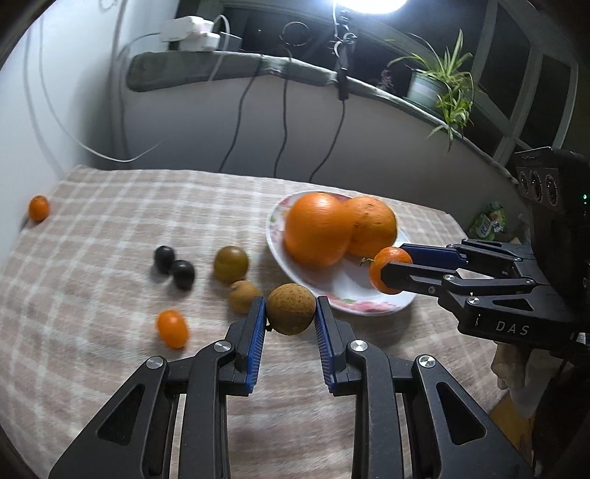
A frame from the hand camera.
Q: Depth estimate for the spot at (423,92), please. Measure in mm. Leave out the unit.
A: 416
Q: What distance separates the spot at (420,167) from the camera (mm)? Leave out the unit.
A: 506
Q: What is the true 3D distance from the spot at (423,92) to the spot at (368,70) (mm)? Leave out the unit.
A: 674
Q: What is the distance between the spot at (277,175) and the spot at (175,184), measured point to point (mm)? Leave out the unit.
A: 255
Q: For the spot at (368,70) and the spot at (199,91), whose distance to the camera is larger?
A: spot at (368,70)
